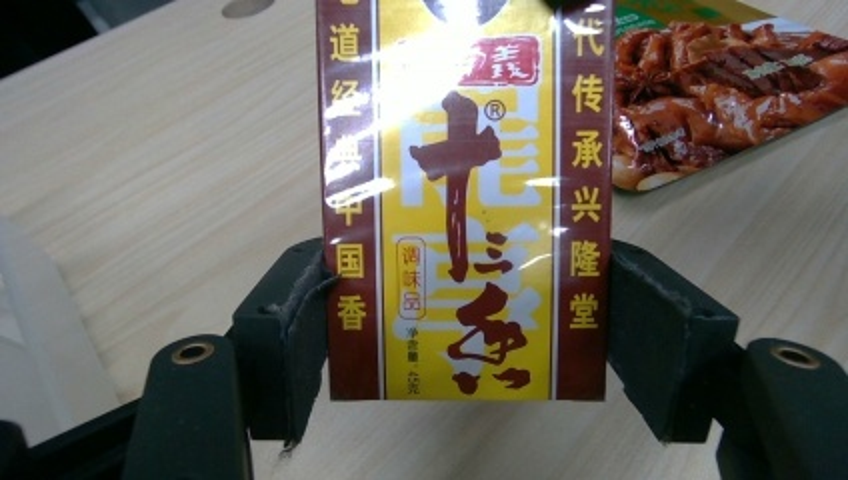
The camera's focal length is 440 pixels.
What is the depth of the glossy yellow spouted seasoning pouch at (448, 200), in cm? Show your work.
Real size ≈ 5.7 cm
Opposite edges: (325, 200), (609, 200)
Size in pixels = 609 - 325 = 284 px
Distance = focal length * real size / size in pixels = 440 * 5.7 / 284 = 8.8 cm
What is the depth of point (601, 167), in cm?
8.5
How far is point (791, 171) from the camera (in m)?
0.191
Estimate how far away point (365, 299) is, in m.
0.089
